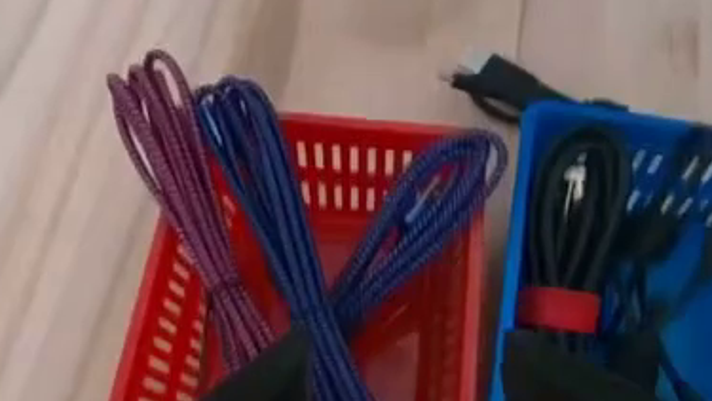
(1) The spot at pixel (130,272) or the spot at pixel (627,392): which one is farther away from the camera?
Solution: The spot at pixel (130,272).
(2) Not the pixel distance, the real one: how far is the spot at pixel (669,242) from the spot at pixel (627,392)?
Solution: About 6.2in.
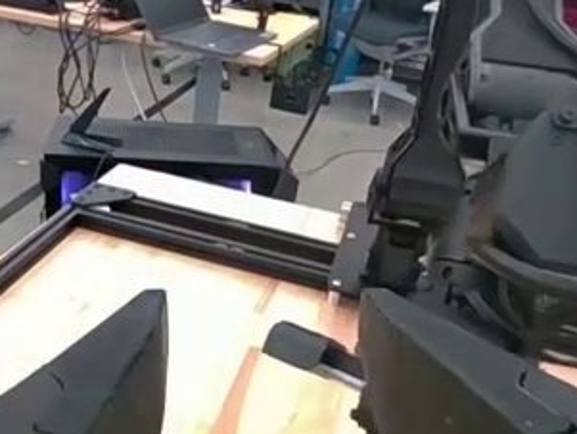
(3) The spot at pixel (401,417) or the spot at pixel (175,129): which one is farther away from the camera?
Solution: The spot at pixel (175,129).
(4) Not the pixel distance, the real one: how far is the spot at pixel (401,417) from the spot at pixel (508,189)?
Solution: About 7.1in.
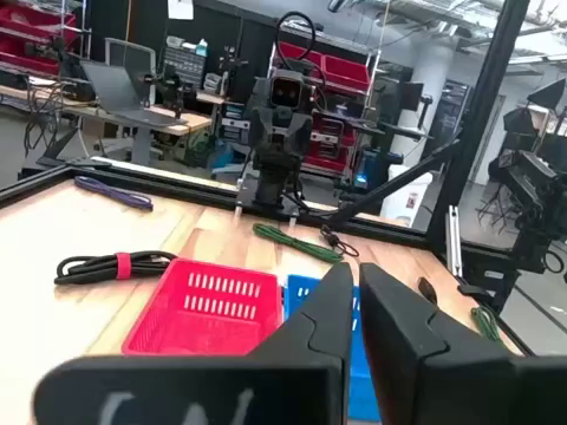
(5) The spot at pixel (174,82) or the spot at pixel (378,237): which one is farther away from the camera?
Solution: The spot at pixel (174,82).
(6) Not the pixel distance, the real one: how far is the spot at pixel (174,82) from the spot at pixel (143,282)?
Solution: About 91.8in.
